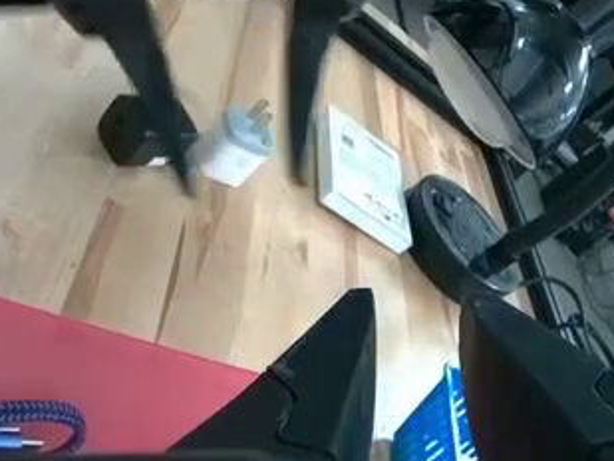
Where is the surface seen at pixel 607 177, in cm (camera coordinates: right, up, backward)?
(23.4, 4.1, -48.4)

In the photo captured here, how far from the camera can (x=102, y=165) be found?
0.36 meters

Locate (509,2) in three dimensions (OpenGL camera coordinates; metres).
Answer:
(0.128, 0.144, -0.396)

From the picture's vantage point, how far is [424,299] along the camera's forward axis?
48.9 cm

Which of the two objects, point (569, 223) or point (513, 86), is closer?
point (513, 86)

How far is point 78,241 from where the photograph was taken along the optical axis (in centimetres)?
31.6

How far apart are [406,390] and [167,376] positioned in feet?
0.68

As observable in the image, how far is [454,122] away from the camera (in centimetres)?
77.5

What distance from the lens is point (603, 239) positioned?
3423mm

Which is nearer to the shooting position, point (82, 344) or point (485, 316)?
point (485, 316)

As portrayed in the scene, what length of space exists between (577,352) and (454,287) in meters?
0.44

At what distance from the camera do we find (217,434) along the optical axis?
63 millimetres

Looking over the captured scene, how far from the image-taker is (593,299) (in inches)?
129.05

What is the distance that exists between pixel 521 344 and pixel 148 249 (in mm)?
281

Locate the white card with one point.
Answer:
[366,177]

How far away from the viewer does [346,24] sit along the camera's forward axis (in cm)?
69.8

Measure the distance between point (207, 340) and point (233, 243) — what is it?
75mm

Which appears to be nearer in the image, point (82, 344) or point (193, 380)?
point (82, 344)
